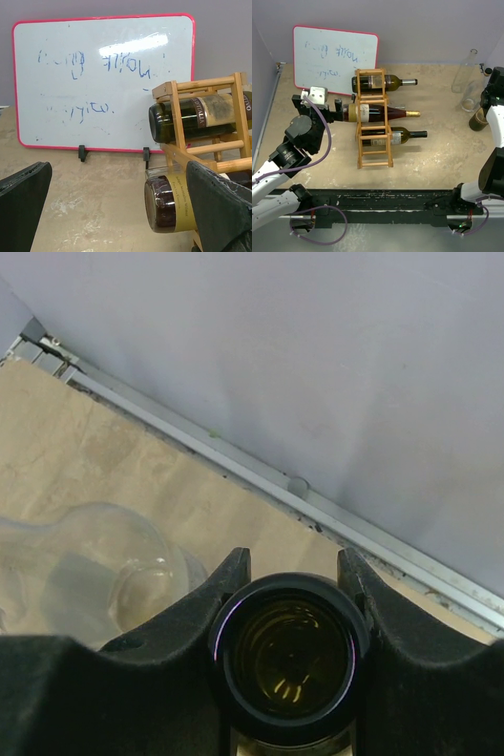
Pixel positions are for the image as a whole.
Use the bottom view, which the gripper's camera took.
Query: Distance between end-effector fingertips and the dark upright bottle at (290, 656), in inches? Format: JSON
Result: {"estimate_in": 2.2}
